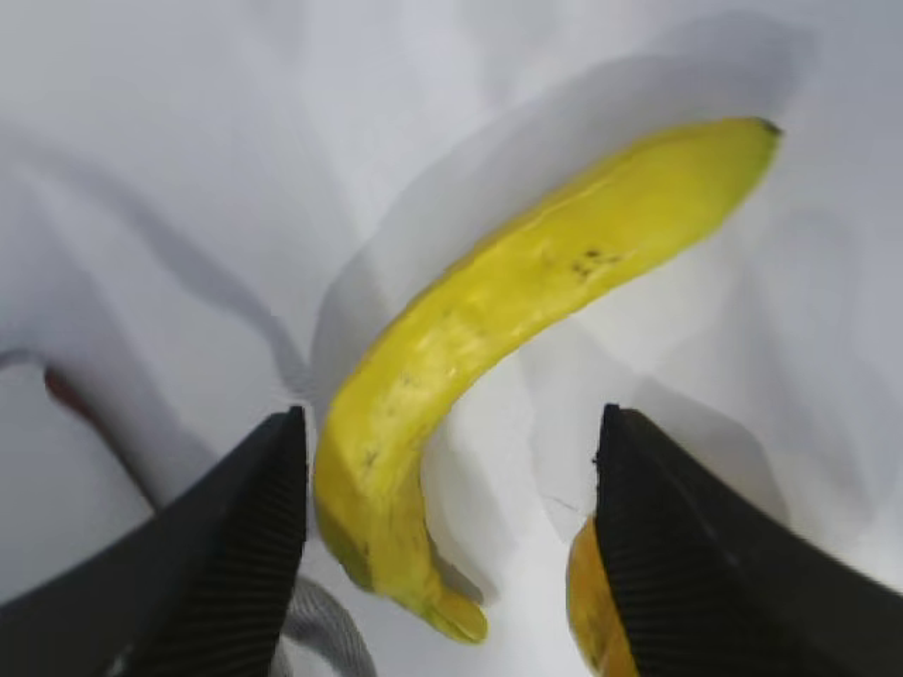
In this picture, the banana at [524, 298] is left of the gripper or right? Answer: right
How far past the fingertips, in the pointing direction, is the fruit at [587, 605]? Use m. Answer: 0.040 m or so.
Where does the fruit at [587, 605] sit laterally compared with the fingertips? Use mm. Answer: 39 mm to the right, roughly.
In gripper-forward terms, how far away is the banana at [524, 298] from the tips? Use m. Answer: Estimated 0.072 m.
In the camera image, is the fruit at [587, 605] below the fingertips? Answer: Yes.
